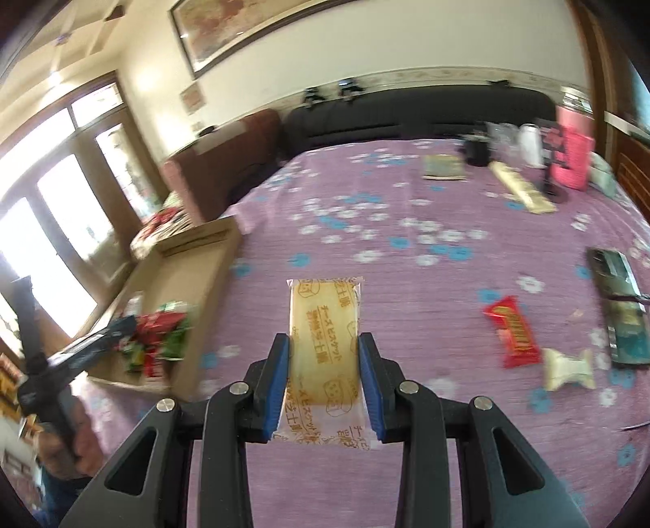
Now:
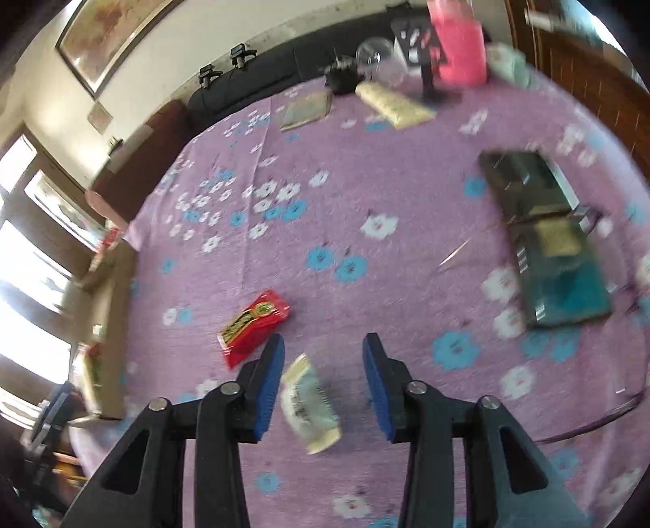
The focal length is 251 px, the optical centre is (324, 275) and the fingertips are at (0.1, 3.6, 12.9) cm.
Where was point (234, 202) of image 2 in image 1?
[390, 226]
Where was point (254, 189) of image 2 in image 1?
[413, 221]
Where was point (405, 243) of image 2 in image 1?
[547, 300]
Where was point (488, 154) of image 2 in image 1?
[591, 249]
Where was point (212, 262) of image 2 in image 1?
[371, 273]
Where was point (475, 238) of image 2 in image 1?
[585, 306]
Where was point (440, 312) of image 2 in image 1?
[569, 349]
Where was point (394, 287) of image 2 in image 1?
[543, 328]
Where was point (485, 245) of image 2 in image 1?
[590, 312]
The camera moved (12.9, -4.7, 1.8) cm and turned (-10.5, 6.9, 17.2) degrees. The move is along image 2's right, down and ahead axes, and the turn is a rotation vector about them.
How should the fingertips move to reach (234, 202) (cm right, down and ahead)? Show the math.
Same point in image 1: (390, 226)
Lens distortion: too large to triangulate
Depth by eye ≈ 28.4 cm
Right of the camera ≈ -11.0 cm
Down from the camera ≈ -9.0 cm
From the fingertips = (right, down, depth) − fingertips = (-11.0, -9.0, 28.4) − (0.1, 3.6, 12.9) = (-11.1, -12.6, 15.5) cm
Between the fingers? no
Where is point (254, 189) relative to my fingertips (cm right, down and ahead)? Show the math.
Same point in image 1: (413, 221)
Lens distortion: too large to triangulate
Depth by eye ≈ 27.9 cm
Right of the camera ≈ -8.4 cm
Down from the camera ≈ -10.3 cm
From the fingertips = (right, down, depth) − fingertips = (-8.4, -10.3, 27.9) − (0.1, 3.6, 12.9) = (-8.5, -13.9, 15.0) cm
Between the fingers? no
